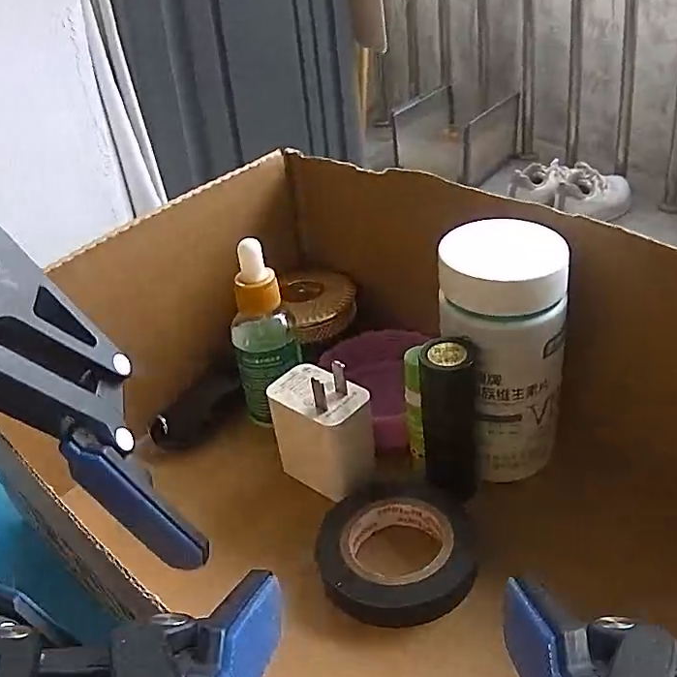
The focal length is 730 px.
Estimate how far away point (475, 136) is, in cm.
168.1
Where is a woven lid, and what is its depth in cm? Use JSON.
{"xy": [319, 304], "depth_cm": 40.2}
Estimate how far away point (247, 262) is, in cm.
37.0
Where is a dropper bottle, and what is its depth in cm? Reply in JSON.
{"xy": [261, 338], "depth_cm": 37.3}
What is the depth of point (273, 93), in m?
1.147
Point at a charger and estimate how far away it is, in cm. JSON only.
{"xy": [321, 430], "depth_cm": 33.0}
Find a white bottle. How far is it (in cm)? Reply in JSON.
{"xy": [503, 348], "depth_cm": 30.7}
